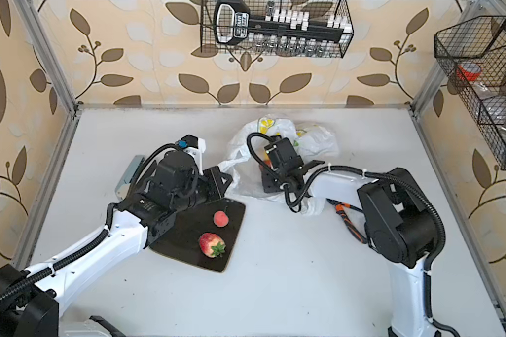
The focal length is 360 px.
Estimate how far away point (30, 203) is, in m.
1.051
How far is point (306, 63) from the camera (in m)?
1.140
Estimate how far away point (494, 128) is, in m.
0.667
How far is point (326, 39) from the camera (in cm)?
87.2
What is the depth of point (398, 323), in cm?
65.0
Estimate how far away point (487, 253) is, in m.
0.949
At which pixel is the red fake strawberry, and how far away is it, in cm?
(212, 246), 86.2 cm
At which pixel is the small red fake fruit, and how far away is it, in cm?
(220, 218), 92.8 cm
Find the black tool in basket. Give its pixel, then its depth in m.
(234, 22), 0.858 m
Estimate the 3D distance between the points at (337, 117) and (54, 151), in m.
0.938
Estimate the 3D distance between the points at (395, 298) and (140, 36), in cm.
90.6
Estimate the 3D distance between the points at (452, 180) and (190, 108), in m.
0.846
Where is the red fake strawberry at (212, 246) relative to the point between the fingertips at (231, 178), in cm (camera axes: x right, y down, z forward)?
-4.3, 16.4, 4.2
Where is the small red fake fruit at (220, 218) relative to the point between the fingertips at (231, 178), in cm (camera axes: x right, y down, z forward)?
-2.5, 11.3, 10.9
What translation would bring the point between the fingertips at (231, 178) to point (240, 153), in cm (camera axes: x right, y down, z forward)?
2.2, -5.6, 3.4
